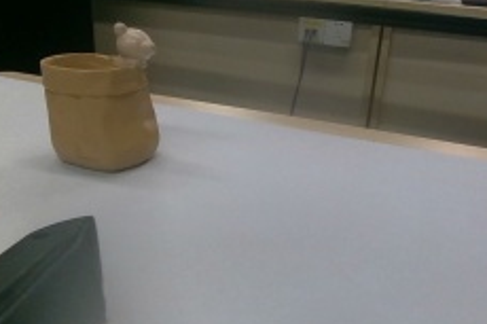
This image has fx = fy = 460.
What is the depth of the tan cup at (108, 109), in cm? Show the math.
Physical span: about 7.6 cm
Opposite edges: (50, 118), (151, 103)
Apparent span = sqrt((151 - 50)^2 + (118 - 103)^2) = 102 px
Distance from the camera = focal length * physical span / apparent span = 460 * 7.6 / 102 = 34.3 cm
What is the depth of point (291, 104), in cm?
162.7
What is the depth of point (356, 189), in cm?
35.4
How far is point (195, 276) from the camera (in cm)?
24.9
